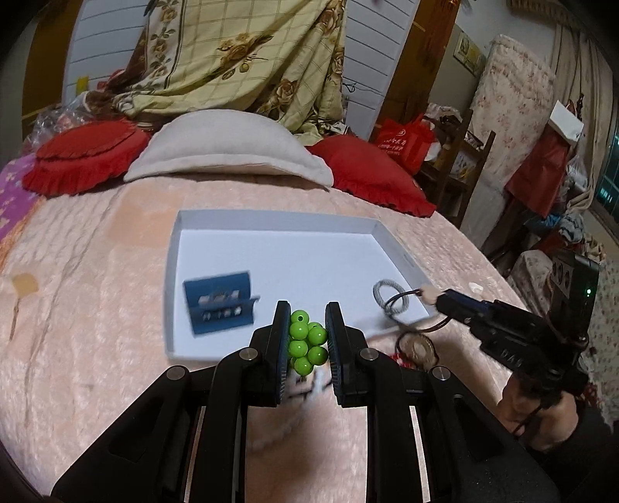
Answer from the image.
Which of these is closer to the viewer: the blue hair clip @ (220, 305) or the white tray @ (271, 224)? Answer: Should be the blue hair clip.
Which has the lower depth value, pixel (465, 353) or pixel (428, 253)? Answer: pixel (465, 353)
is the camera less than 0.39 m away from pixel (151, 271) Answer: Yep.
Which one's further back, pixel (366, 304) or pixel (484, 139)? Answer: I'd go with pixel (484, 139).
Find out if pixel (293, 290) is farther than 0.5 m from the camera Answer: Nope.
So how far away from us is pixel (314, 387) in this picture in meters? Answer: I'd say 0.19 m.
